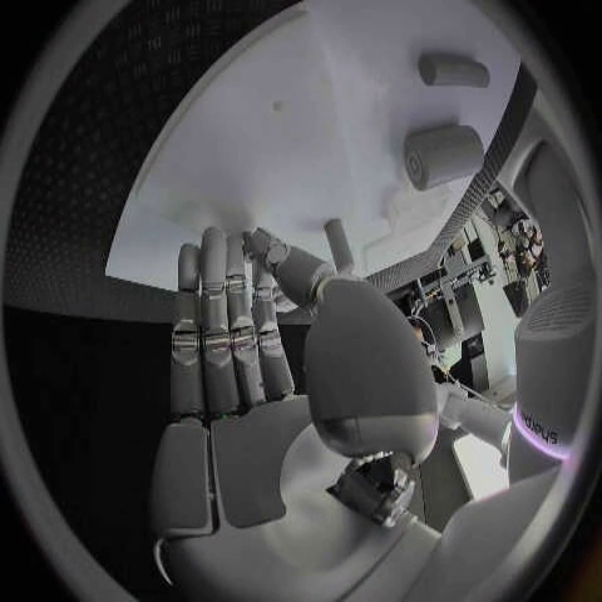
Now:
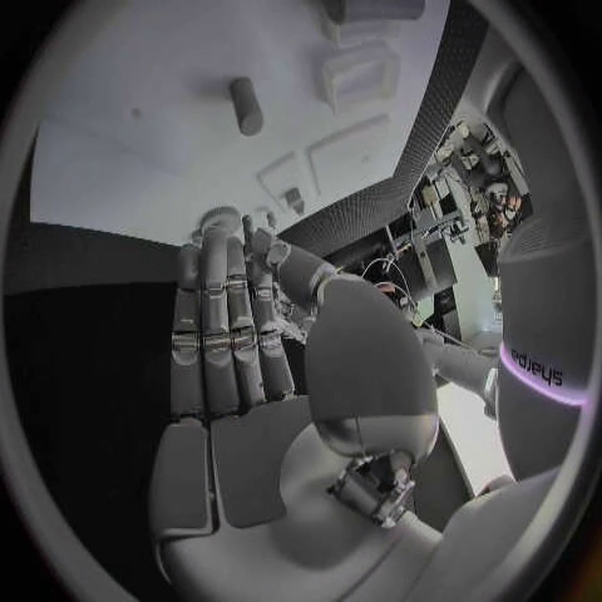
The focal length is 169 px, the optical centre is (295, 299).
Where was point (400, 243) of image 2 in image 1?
[429, 290]
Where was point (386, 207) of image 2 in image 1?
[422, 264]
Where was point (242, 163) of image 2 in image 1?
[294, 239]
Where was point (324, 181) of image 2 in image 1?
[370, 251]
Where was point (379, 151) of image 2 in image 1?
[426, 222]
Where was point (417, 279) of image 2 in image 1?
[445, 327]
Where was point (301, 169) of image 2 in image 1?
[351, 244]
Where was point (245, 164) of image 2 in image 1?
[296, 240]
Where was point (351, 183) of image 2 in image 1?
[395, 251]
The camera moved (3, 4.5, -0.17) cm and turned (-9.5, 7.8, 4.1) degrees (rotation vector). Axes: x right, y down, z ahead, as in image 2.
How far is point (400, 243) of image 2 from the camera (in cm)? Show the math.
In image 1: (429, 290)
Lens distortion: too large to triangulate
Depth by eye ≈ 110.3 cm
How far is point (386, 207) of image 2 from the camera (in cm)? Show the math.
In image 1: (422, 264)
Lens distortion: too large to triangulate
Depth by eye ≈ 45.0 cm
